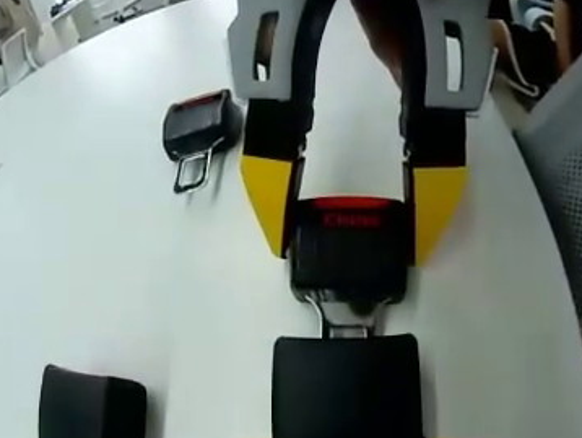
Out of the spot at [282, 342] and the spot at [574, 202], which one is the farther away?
spot at [574, 202]
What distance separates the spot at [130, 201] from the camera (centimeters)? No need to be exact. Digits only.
22
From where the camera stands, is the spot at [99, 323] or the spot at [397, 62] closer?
spot at [397, 62]
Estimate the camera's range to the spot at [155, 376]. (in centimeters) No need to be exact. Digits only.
14
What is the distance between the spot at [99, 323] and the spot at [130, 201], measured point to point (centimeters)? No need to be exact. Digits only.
8
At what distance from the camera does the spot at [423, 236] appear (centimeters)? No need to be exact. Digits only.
14
